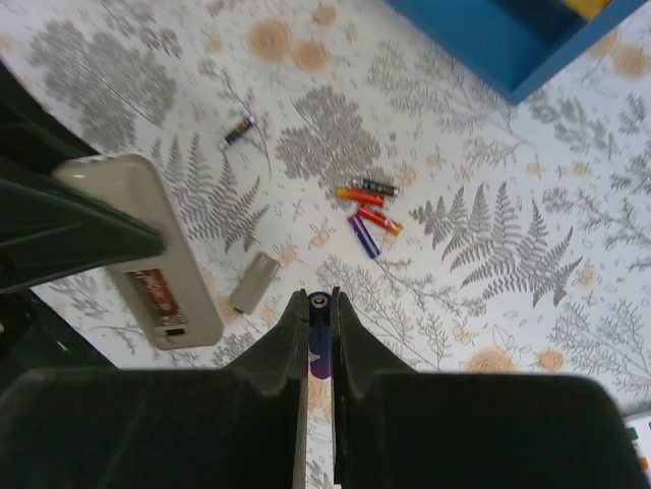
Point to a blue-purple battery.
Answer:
(320, 351)

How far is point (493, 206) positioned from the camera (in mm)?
358

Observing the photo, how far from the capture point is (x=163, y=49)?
1.229 feet

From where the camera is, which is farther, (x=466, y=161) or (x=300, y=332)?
(x=466, y=161)

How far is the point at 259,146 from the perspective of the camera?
37.1 cm

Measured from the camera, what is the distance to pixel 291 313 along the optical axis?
0.387 feet

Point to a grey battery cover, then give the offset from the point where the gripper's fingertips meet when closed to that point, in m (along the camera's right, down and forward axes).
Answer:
(252,283), offset (-0.066, 0.013, 0.221)

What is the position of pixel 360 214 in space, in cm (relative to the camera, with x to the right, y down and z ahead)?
(3.1, -3.1, 36.0)

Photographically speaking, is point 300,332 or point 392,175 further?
point 392,175

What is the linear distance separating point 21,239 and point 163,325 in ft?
0.289

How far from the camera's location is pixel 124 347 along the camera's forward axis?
0.387 metres

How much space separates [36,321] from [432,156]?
419 mm

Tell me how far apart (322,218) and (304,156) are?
0.060m

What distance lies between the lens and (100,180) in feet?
0.598

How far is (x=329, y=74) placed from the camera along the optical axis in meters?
0.364

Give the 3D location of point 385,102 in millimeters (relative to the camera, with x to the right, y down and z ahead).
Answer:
(54, -133, 361)

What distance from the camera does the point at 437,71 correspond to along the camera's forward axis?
1.172 ft

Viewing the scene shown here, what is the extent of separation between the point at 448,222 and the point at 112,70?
0.348m
